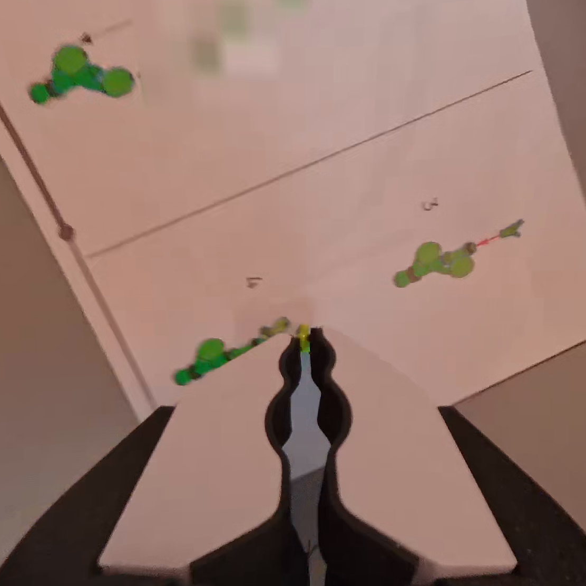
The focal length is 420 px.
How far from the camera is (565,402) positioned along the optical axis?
6.00 inches

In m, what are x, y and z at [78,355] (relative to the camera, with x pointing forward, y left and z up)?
(0.140, 0.070, -0.022)

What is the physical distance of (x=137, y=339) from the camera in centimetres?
14.2

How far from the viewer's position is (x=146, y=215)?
0.15 metres

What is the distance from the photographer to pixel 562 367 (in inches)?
6.04

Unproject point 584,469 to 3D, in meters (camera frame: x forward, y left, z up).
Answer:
(0.151, -0.114, -0.069)

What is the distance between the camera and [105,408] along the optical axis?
0.457ft

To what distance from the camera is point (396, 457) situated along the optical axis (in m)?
0.08

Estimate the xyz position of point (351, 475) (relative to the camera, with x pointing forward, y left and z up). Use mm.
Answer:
(72, -11, -34)

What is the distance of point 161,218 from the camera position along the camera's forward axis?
14.6 cm

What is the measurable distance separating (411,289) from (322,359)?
53 mm

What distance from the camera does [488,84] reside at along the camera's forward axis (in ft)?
0.52

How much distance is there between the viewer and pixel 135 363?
5.56 inches
